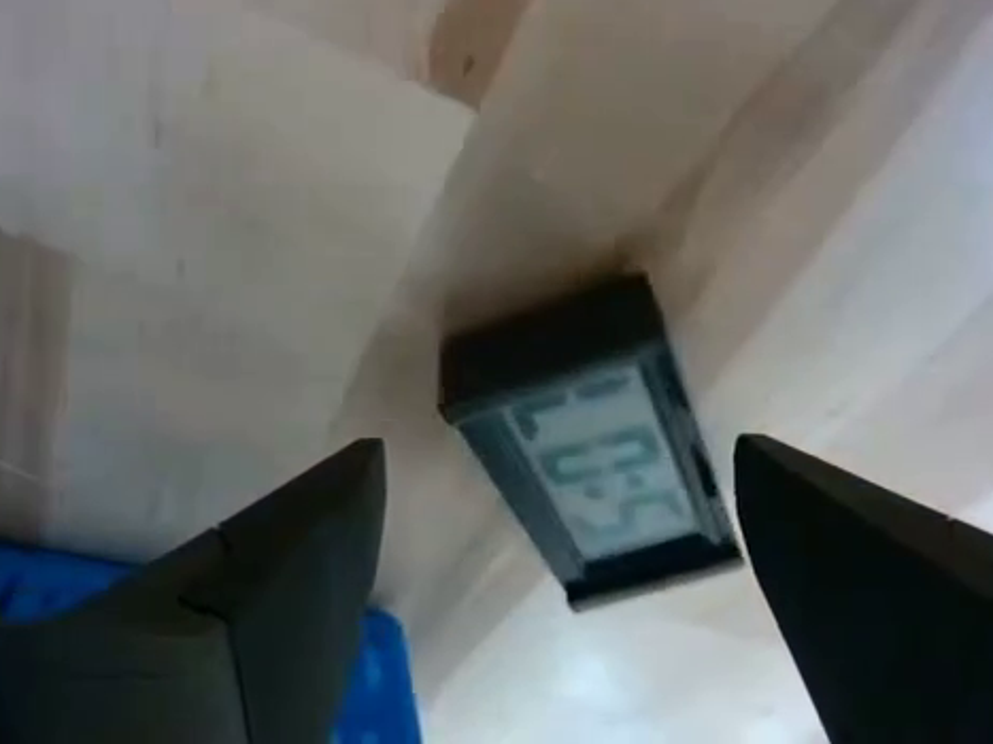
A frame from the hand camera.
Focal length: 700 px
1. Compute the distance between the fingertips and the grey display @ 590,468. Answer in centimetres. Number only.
0.8
